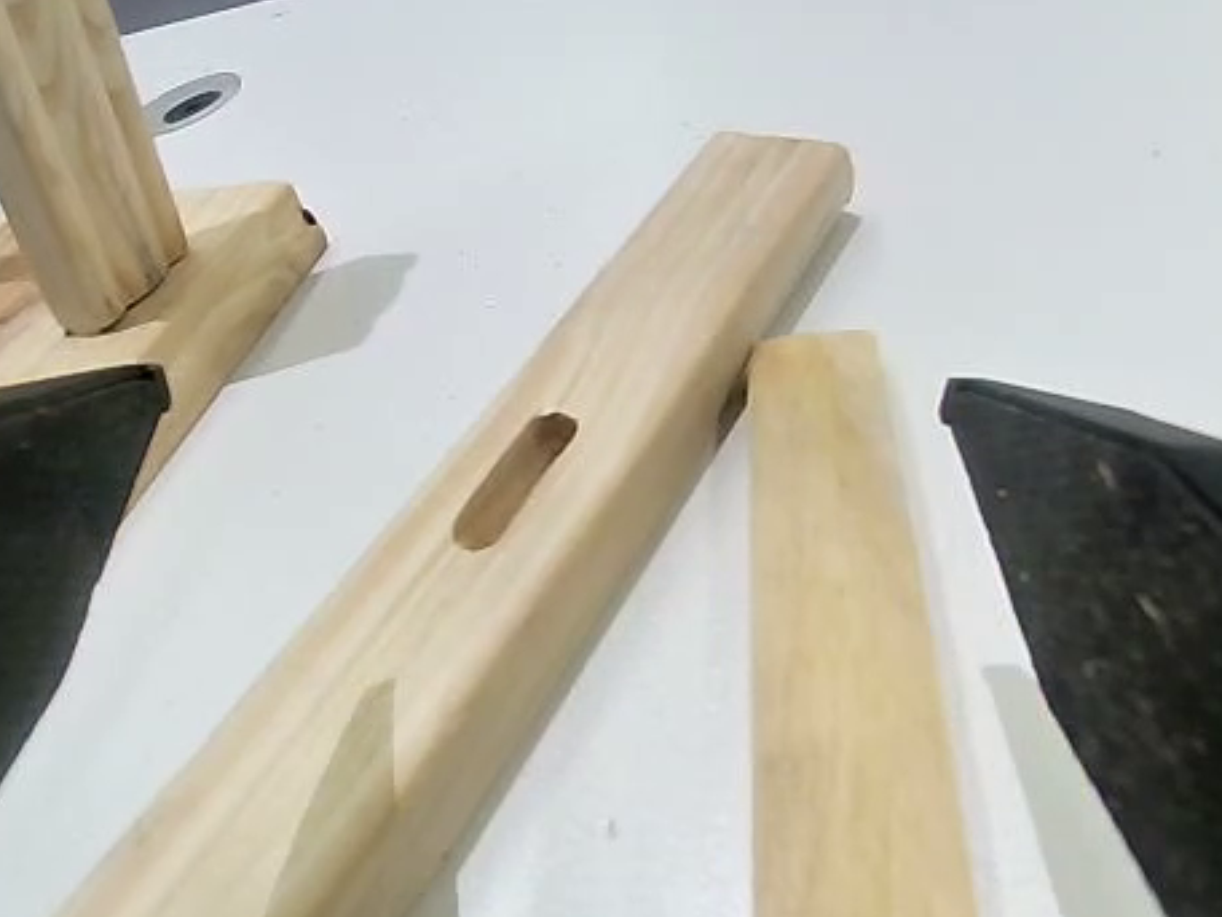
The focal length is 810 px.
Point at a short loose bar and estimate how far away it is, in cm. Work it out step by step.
Position in the image: (848, 618)
Endpoints: (752, 640), (932, 633)
Size in pixels = √((932 - 752)² + (640 - 633)²) = 180 px
True size ≈ 2.5 cm
Depth = focal length · true size / size in pixels = 810 · 2.5 / 180 = 11.2 cm
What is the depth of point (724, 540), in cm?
15.1
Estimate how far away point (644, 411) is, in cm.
15.2
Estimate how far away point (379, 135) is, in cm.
32.1
